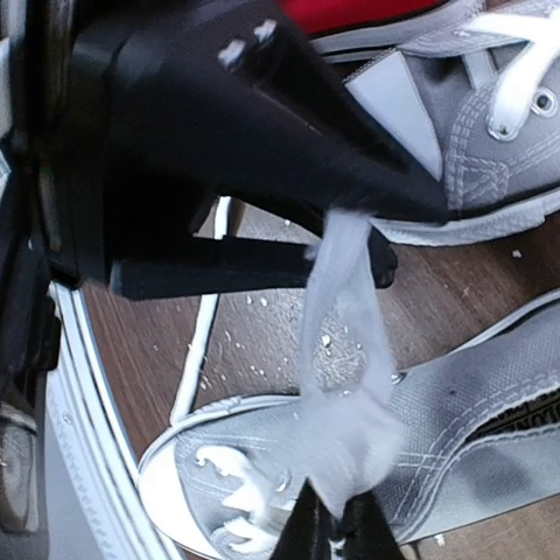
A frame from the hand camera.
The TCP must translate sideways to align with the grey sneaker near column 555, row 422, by 6cm right.
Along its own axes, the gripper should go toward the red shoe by 1cm right and 13cm up.
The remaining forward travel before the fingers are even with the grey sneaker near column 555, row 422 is 1cm.
